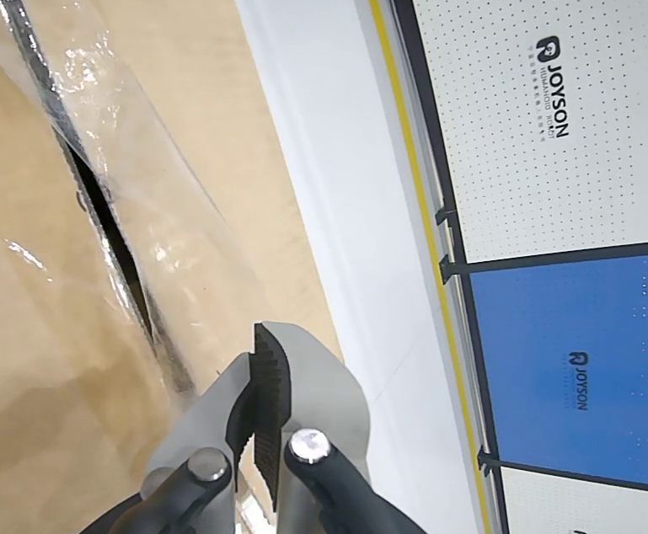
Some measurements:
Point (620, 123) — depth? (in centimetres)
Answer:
roughly 181.8 centimetres
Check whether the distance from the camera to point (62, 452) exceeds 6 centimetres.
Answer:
yes
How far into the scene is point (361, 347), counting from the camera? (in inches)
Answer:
roughly 64.9 inches
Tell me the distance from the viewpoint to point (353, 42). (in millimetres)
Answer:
roughly 1797 millimetres
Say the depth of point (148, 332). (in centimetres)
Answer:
roughly 14.2 centimetres
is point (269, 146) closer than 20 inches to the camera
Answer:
yes
